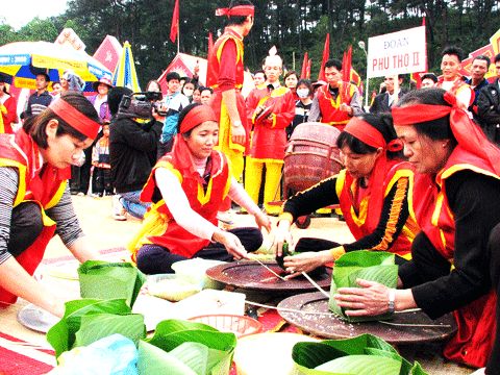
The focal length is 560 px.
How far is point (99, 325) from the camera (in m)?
1.283
